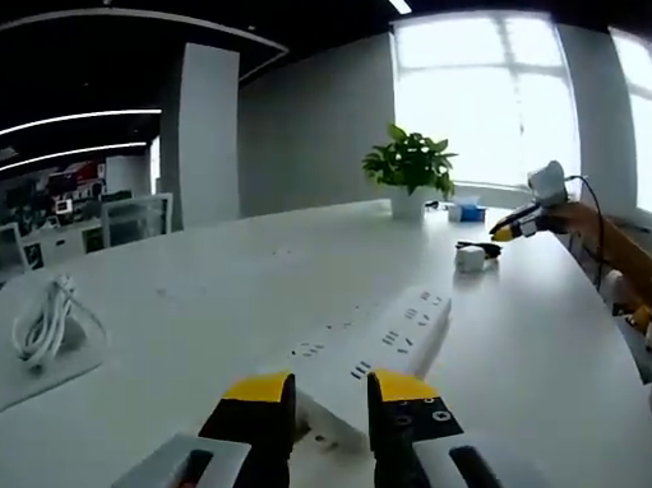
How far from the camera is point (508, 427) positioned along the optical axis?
119mm

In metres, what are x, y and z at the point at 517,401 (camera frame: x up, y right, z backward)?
(-0.118, 0.144, -0.138)

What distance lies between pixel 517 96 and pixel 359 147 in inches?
63.66

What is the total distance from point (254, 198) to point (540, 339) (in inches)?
143.36

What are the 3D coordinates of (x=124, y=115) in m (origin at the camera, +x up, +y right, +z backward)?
(2.288, -3.531, -3.354)

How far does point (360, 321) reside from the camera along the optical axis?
22.5cm

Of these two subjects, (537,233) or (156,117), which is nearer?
(537,233)

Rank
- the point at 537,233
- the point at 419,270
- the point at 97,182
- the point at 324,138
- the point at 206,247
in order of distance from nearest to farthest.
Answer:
the point at 419,270
the point at 206,247
the point at 537,233
the point at 324,138
the point at 97,182

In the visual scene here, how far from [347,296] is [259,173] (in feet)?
11.04

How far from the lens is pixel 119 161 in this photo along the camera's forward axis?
3865 millimetres

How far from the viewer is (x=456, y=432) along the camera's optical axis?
0.199ft

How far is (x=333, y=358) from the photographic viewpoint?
17.9 cm

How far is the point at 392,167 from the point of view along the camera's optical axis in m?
0.96

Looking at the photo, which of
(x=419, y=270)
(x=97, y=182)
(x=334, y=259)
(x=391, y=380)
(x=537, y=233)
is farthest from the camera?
(x=97, y=182)

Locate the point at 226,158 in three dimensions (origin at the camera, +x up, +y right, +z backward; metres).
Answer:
(1.026, -1.188, -2.969)

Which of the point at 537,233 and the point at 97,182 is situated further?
the point at 97,182

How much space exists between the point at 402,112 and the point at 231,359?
101.32 inches

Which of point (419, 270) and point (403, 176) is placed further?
point (403, 176)

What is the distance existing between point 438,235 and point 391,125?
1.832ft

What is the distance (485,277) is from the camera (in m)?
0.39

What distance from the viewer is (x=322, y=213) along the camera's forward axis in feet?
3.71

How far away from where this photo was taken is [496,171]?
6.075 ft

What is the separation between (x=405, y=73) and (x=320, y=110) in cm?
100.9
